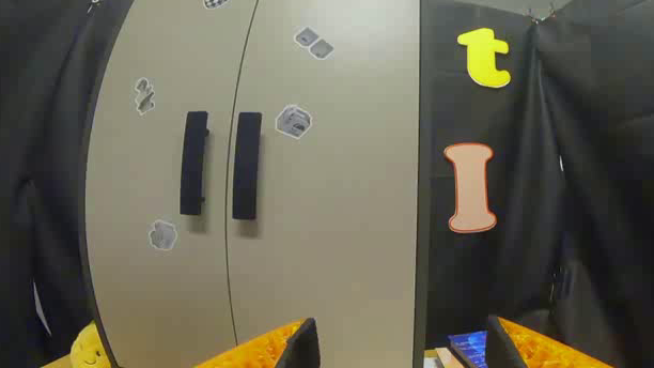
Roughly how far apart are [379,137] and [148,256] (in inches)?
16.29

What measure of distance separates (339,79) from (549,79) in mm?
908

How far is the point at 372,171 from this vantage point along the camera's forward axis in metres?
0.46

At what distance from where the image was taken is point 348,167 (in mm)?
463

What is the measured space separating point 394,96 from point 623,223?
0.72 meters

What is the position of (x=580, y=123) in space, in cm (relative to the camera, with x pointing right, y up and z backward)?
(73.5, 20.7, -79.3)

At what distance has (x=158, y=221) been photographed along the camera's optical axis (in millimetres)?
487

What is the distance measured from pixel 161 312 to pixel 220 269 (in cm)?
14.9

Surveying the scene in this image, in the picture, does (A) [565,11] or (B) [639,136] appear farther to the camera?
(A) [565,11]

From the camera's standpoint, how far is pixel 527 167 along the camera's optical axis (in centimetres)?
98.2

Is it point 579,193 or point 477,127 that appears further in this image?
point 477,127

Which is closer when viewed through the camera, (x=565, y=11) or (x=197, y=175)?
(x=197, y=175)

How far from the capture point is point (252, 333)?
0.47 metres

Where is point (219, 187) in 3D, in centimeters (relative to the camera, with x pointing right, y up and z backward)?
(-15.9, -0.6, -48.7)

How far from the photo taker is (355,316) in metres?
0.46

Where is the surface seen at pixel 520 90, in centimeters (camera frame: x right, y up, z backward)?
(66.6, 38.0, -102.3)

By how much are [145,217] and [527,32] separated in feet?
4.52

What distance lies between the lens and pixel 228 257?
0.48 metres

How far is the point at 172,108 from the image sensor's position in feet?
1.64

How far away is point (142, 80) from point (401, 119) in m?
0.44

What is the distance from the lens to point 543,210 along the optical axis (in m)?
0.94
